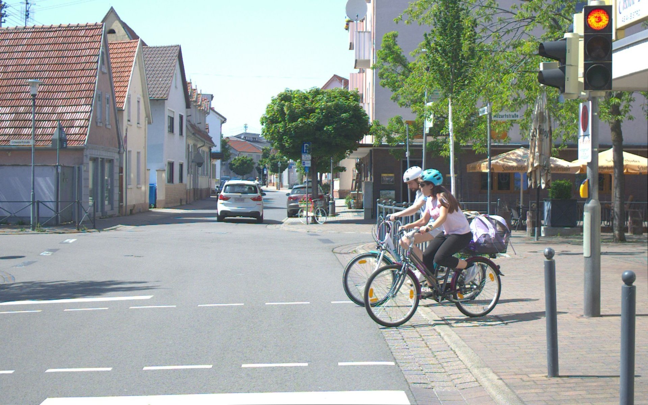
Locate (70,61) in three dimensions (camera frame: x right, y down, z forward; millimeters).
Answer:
(-9764, -5300, 44964)

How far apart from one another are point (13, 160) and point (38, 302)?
98.5ft

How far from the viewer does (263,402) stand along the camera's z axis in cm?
767

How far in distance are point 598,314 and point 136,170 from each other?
40333 mm

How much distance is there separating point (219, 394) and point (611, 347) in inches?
132

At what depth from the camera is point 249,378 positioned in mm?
8583

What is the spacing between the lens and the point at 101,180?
4337 cm

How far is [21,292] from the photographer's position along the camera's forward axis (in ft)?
53.2

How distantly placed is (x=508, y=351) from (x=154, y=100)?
46.6 meters

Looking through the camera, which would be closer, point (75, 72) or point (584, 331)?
point (584, 331)

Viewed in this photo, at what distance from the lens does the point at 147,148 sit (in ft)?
174

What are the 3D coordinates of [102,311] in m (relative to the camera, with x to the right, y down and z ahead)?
(-2.43, 1.25, 12.80)

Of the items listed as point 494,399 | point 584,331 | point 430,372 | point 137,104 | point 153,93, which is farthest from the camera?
point 153,93

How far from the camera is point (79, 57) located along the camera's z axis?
44986 mm

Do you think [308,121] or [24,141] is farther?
[308,121]

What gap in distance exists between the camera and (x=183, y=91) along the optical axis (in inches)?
2558

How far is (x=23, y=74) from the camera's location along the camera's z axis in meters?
45.1

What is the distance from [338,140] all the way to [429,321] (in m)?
32.3

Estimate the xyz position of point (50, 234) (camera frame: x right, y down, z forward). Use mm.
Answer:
(-7294, 960, 31022)

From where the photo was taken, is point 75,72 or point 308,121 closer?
point 308,121

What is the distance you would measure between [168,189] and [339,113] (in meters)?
21.4

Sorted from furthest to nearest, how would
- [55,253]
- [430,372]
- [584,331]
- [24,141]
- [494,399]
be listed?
[24,141], [55,253], [584,331], [430,372], [494,399]

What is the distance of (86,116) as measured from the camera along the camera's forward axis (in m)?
43.0
